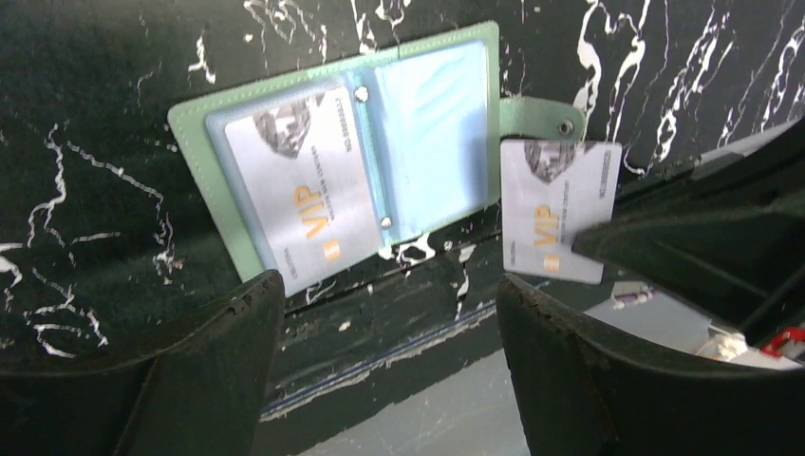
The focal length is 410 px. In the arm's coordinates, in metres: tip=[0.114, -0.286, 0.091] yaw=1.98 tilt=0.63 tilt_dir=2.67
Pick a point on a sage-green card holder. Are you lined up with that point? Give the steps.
Sage-green card holder: pixel (342, 152)
Spot straight below the gripper: (324, 213)
Gap right in the picture: about 0.011 m
Gap up in the picture: about 0.028 m
Picture right, in the arm's axes = (cos(yaw), sin(yaw)) = (cos(1.98), sin(1.98)) = (-0.398, 0.917)
Picture up, in the arm's axes = (-sin(yaw), cos(yaw)) = (-0.917, -0.398)
Move = gap right * picture right + gap up * picture up = 0.011 * (-0.398, 0.917) + 0.028 * (-0.917, -0.398) = (-0.030, -0.001) m
Goal = tip + move = (0.114, -0.286) + (-0.030, -0.001) = (0.084, -0.287) m
Distance to move = sqrt((-0.030)^2 + (-0.001)^2) = 0.030 m
Lined up (within 0.02 m)? 0.030 >= 0.02, so no
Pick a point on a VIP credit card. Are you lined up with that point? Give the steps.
VIP credit card: pixel (557, 175)
Spot straight below the gripper: (324, 213)
Gap right in the picture: about 0.102 m
Gap up in the picture: about 0.017 m
Picture right, in the arm's axes = (cos(yaw), sin(yaw)) = (cos(1.98), sin(1.98)) = (-0.398, 0.917)
Picture up, in the arm's axes = (-sin(yaw), cos(yaw)) = (-0.917, -0.398)
Move = gap right * picture right + gap up * picture up = 0.102 * (-0.398, 0.917) + 0.017 * (-0.917, -0.398) = (-0.056, 0.087) m
Goal = tip + move = (0.114, -0.286) + (-0.056, 0.087) = (0.058, -0.199) m
Distance to move = sqrt((-0.056)^2 + 0.087^2) = 0.103 m
Lined up (within 0.02 m)? 0.103 >= 0.02, so no
